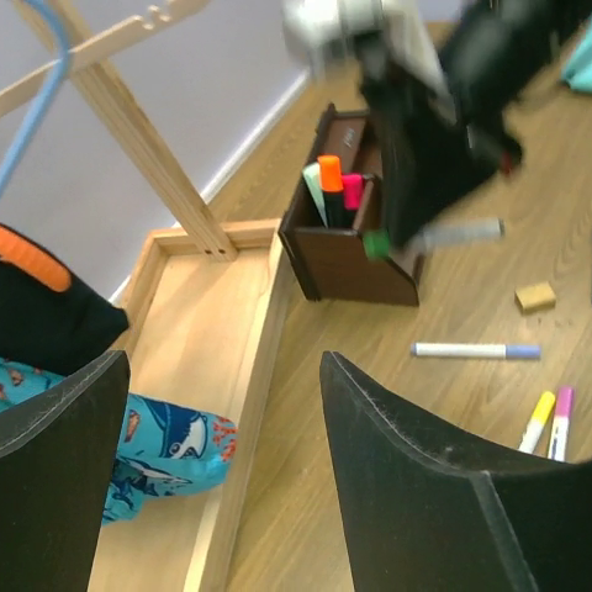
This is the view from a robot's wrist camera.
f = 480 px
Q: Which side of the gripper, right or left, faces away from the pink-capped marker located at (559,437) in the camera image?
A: left
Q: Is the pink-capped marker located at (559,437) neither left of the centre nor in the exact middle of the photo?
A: yes
